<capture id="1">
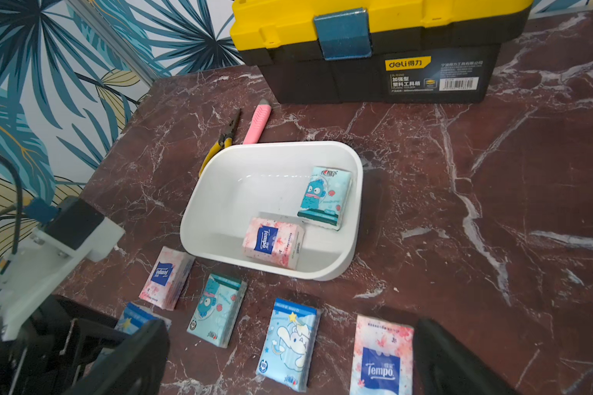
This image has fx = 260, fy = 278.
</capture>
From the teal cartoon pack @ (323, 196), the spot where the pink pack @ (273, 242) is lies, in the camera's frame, 6.5 cm to the left, 5.5 cm down and 0.2 cm back.
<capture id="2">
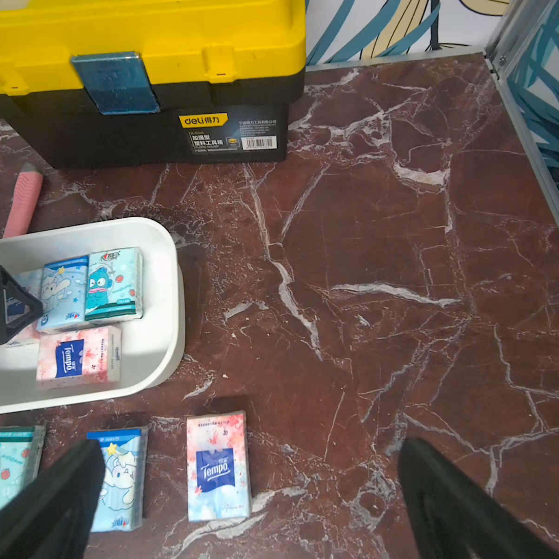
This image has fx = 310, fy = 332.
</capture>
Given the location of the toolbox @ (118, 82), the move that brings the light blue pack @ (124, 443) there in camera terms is 1.1 cm to the left, 31.5 cm up and 1.2 cm forward.
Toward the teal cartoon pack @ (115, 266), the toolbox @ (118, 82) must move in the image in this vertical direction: down.
